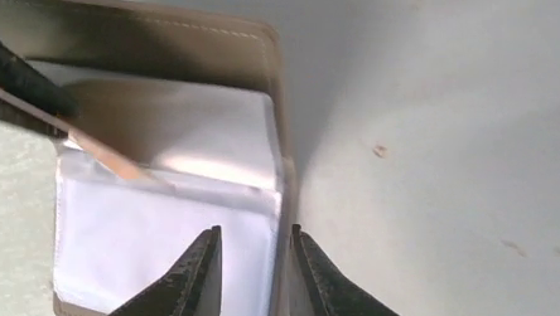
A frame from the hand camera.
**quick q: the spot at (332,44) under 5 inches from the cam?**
No.

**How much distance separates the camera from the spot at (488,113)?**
The estimated depth of the spot at (488,113) from the camera is 7.4 inches.

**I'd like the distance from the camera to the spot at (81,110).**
From the viewpoint of this photo, the spot at (81,110) is 6.7 inches away.

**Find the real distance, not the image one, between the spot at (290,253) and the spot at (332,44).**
Measured point to point, the spot at (290,253) and the spot at (332,44) are 3.5 inches apart.

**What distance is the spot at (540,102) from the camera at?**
The distance between the lens and the spot at (540,102) is 7.2 inches.

